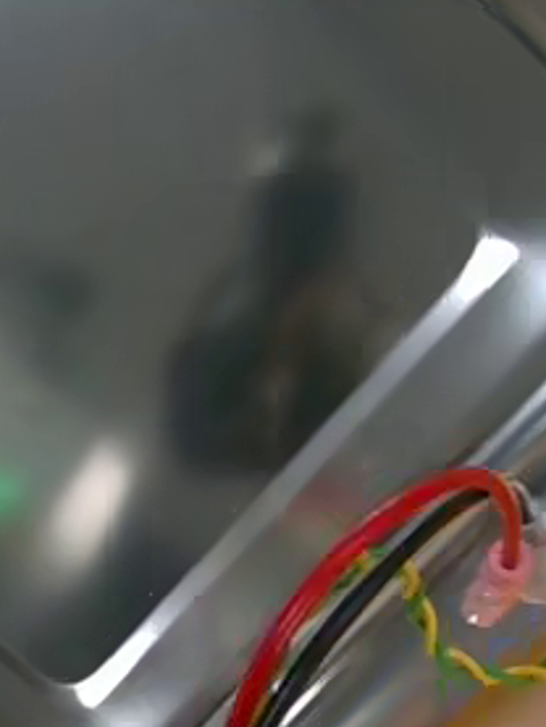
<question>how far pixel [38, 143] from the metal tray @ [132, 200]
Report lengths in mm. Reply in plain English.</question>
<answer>The distance is about 23 millimeters.</answer>
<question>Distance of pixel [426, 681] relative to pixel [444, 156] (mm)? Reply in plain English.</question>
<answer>I'd say 106 millimeters.</answer>
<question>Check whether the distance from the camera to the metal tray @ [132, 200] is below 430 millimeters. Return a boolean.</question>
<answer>true</answer>
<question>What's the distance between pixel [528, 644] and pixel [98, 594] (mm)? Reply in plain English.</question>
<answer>The distance is about 97 millimeters.</answer>
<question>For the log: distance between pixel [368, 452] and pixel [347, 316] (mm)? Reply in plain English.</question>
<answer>I'd say 30 millimeters.</answer>
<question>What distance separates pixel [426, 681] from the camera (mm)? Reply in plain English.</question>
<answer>206 millimeters or so.</answer>
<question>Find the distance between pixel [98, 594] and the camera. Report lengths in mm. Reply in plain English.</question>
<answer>It's about 235 millimeters away.</answer>
